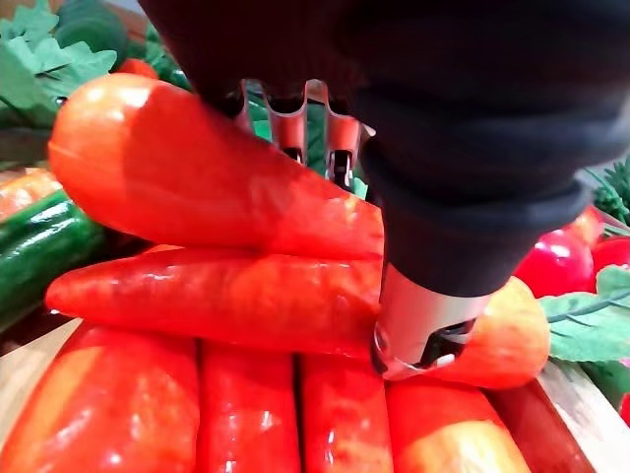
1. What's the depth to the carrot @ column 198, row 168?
~9.4 cm.
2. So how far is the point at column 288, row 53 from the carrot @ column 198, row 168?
~4.8 cm.
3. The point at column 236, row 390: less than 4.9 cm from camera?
No.
